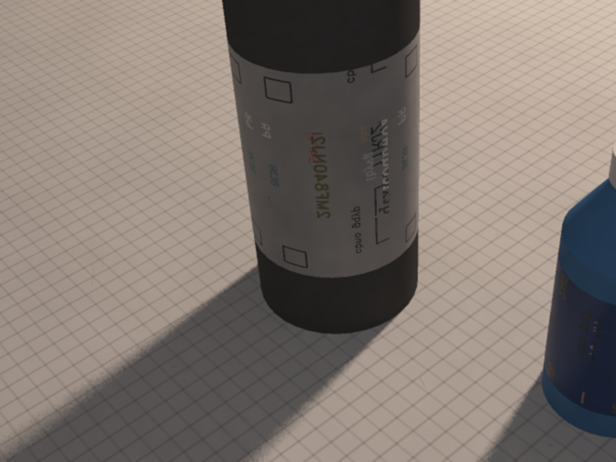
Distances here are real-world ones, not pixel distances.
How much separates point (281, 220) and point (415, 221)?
0.073 meters

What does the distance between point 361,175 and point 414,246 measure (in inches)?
2.95

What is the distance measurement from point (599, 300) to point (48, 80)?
1.606 feet

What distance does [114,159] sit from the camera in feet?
2.067

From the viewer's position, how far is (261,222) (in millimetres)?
466

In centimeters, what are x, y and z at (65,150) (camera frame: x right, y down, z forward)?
(-16.7, -5.5, 64.3)

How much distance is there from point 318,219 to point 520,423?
0.134 metres

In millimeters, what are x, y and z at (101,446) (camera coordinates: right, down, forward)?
(-98, 102, 442)

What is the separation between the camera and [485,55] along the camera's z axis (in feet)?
2.312

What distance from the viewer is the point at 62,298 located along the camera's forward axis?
525 mm

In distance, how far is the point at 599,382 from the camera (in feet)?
1.336

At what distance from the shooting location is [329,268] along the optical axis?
460mm

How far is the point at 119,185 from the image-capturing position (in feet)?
1.990

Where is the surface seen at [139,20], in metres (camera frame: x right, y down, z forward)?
(-0.143, -0.179, 0.791)

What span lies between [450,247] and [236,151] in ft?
0.559

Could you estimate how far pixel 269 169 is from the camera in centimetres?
43.5

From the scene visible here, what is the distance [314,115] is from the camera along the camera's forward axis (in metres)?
0.405
